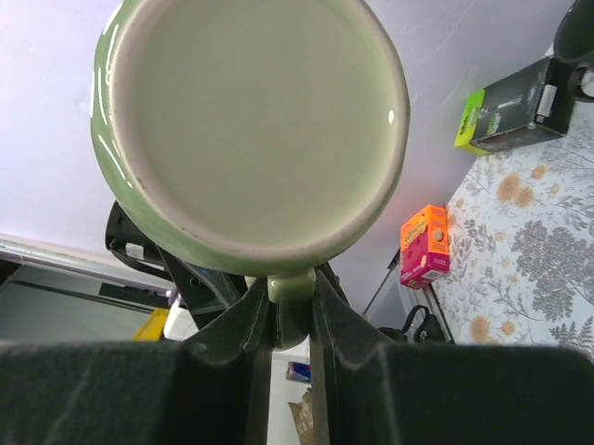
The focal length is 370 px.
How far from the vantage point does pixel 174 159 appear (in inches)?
3.17

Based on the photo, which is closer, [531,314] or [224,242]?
[224,242]

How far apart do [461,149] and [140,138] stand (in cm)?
73.5

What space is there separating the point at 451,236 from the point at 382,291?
11.04 inches

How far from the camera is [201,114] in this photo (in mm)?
82

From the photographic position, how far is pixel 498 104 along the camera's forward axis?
0.563m

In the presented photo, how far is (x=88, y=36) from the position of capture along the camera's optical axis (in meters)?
0.615

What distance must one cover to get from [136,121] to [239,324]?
0.167ft

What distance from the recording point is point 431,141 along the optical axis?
2.309 ft

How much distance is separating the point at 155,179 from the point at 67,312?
12.222 feet

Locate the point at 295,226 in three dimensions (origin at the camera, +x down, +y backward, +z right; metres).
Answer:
(0.001, -0.089, 0.000)

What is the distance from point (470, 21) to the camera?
0.590 meters

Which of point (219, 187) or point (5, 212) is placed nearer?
point (219, 187)

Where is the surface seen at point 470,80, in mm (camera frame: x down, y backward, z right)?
(-248, -641, 304)

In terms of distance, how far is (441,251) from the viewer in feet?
2.189

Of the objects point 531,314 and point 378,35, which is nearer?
point 378,35

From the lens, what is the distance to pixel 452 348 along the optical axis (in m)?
0.033

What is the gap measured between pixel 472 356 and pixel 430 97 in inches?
27.77

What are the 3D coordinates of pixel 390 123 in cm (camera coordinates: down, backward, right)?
(-2.6, -9.6, 2.4)

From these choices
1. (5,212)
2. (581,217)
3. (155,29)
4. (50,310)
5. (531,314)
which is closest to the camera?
(155,29)

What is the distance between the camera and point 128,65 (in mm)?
75

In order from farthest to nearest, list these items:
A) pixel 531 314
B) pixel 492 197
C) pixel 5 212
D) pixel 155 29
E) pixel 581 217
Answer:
1. pixel 5 212
2. pixel 492 197
3. pixel 531 314
4. pixel 581 217
5. pixel 155 29

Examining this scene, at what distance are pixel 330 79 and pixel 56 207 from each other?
90.4cm
